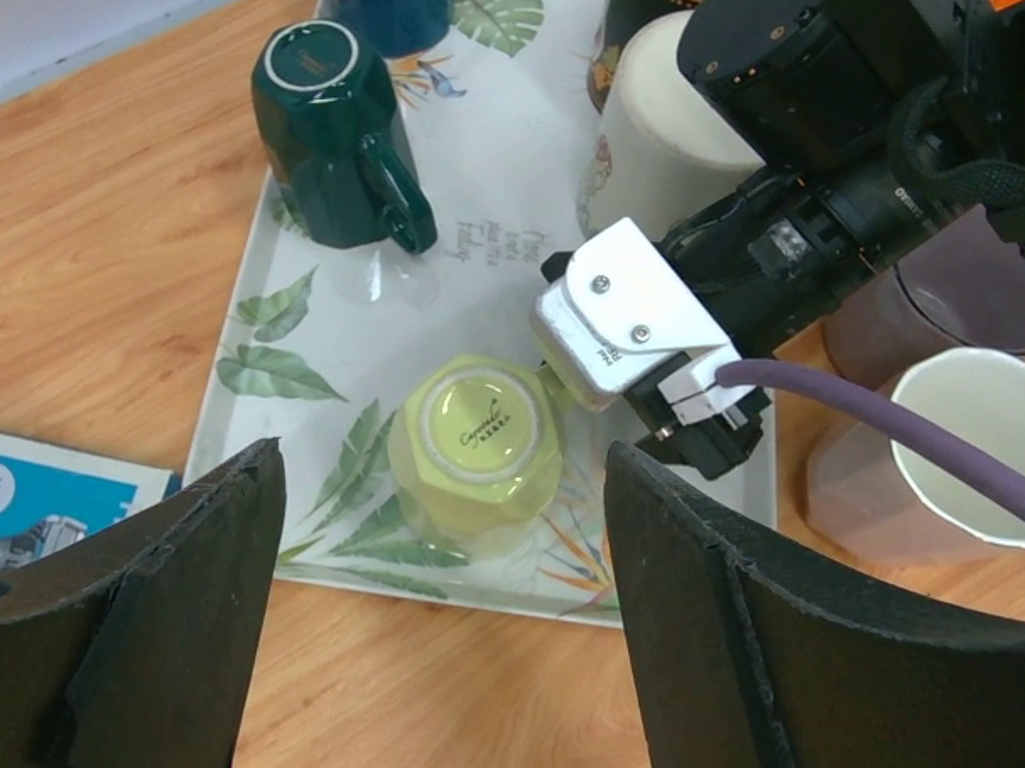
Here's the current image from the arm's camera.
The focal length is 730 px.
[request] Which way does the dark green mug travel if it's shoved inward, toward the photo's middle, left or right?
1. left 2. right
[reply] 2
[request] I want a half-size crop that includes the part of the leaf-print tray near (348,319). Which half do I discard, left or right?
1. right 2. left
[reply] 1
[request] Sliding the dark green mug straight sideways out of the frame, which way is the shorter trip, left or right?
1. right 2. left
[reply] 2
